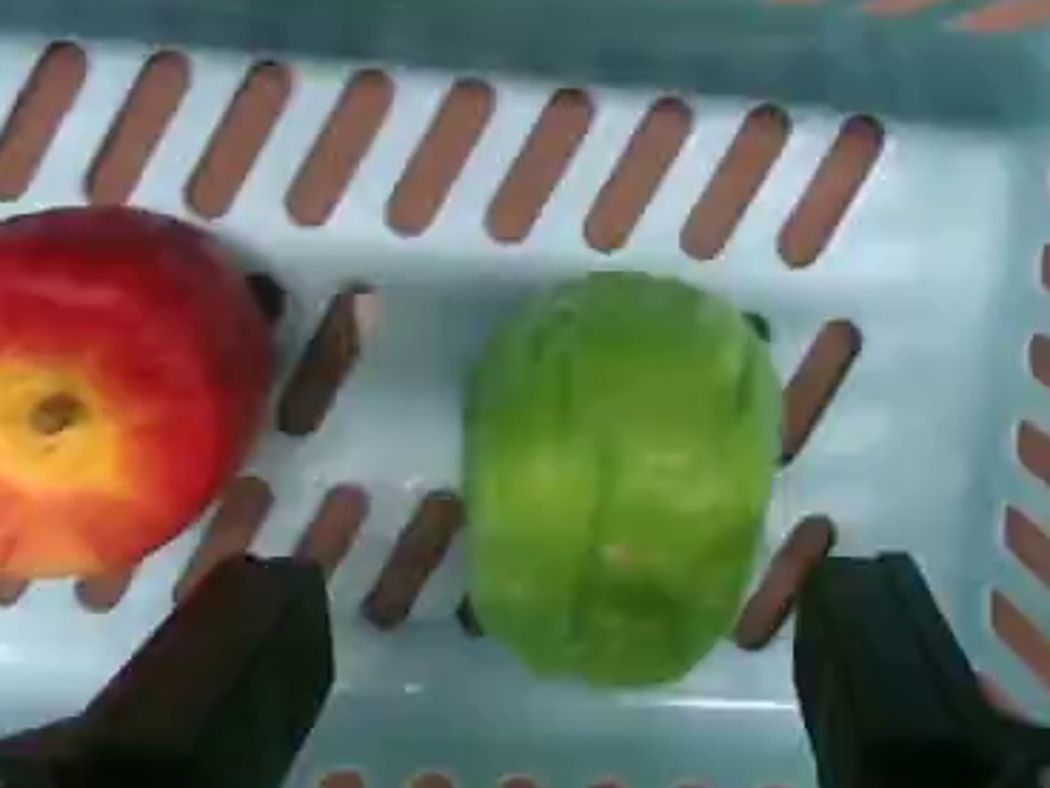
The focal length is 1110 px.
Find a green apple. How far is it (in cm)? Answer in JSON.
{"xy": [620, 478], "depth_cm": 18.2}
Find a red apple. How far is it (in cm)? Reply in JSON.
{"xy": [55, 389], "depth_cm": 18.5}
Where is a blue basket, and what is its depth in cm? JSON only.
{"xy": [32, 124], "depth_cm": 23.5}
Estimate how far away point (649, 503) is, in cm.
18.3
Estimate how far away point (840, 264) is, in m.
0.250
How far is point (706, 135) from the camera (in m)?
0.245
